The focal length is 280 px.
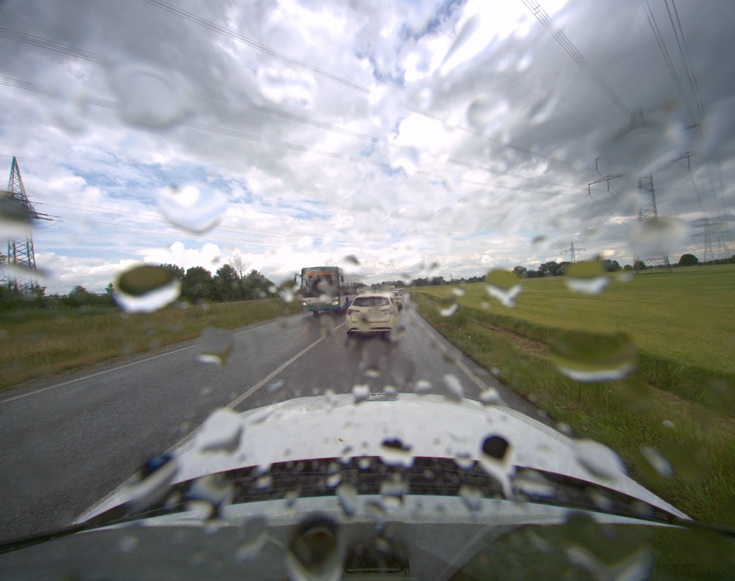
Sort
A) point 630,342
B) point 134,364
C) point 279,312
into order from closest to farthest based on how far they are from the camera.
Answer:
point 134,364
point 630,342
point 279,312

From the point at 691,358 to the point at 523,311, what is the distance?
1161 centimetres

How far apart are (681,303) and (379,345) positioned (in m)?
22.0

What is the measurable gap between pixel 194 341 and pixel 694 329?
17.2m

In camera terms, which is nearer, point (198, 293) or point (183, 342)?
point (183, 342)

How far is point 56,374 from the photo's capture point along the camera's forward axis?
5553mm

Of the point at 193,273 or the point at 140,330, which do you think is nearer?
the point at 140,330

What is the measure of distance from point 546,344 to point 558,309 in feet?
33.0

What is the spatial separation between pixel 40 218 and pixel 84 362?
69.5 meters

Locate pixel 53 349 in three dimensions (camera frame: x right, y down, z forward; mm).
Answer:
(-9378, 1767, 8082)

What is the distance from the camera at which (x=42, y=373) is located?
5.60m

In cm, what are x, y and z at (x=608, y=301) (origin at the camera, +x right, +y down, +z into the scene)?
(1856, 99, 2162)

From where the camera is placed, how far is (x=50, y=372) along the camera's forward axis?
5.66 meters

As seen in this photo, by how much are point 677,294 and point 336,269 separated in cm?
3150

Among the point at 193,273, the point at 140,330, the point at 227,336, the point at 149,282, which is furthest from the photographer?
the point at 193,273

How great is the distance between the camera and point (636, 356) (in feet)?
22.3

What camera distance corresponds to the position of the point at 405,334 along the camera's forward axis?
9.49m

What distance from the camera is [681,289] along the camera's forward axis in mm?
30774

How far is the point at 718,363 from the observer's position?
5.57 meters

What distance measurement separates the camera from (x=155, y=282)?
71062mm

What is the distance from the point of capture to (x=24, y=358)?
24.0 ft

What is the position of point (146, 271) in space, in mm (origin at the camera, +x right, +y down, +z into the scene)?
(-58709, -4339, 71418)

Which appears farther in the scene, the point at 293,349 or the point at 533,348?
the point at 533,348
